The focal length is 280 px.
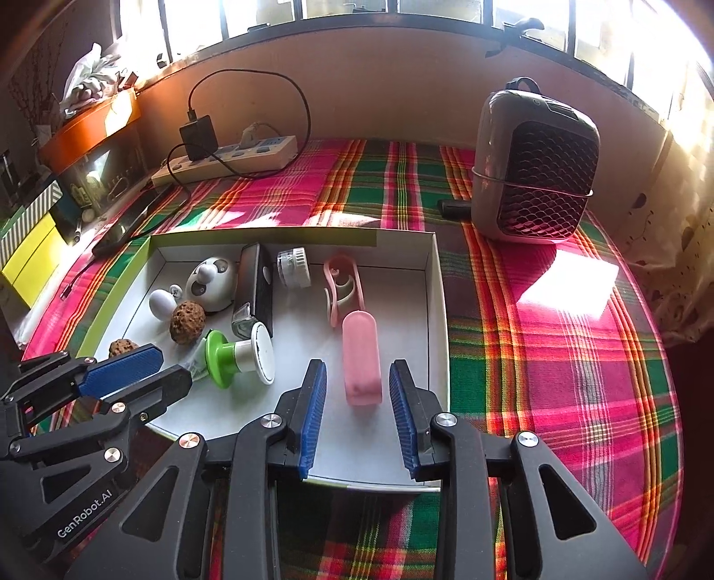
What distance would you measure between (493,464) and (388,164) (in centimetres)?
33.7

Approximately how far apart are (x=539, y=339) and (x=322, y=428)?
14.9 cm

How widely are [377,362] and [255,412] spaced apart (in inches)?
2.91

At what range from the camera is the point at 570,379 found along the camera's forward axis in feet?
0.440

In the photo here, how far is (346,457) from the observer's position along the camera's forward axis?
0.396ft

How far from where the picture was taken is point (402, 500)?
0.345 feet

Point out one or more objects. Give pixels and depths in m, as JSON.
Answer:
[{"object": "plaid cloth", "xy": [558, 339], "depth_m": 0.153}, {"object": "pink clip", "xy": [342, 286], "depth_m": 0.169}, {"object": "pink case", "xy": [362, 362], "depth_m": 0.129}, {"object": "small heater", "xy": [536, 165], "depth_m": 0.149}]

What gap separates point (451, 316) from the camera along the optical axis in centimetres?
17.0

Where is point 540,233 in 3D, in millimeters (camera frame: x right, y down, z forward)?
(159, -56, 191)

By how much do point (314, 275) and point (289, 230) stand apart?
1.45 inches

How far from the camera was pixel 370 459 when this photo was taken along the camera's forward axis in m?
0.120

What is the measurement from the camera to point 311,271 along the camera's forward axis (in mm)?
197

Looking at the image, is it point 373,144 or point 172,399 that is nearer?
point 172,399

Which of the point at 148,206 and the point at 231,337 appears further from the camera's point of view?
the point at 148,206

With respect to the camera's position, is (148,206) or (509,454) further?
(148,206)

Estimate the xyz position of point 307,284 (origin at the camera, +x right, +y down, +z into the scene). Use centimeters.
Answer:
(-3.1, -0.9, 17.7)

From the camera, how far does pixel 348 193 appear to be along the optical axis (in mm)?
273

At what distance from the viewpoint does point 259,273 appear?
0.542 feet
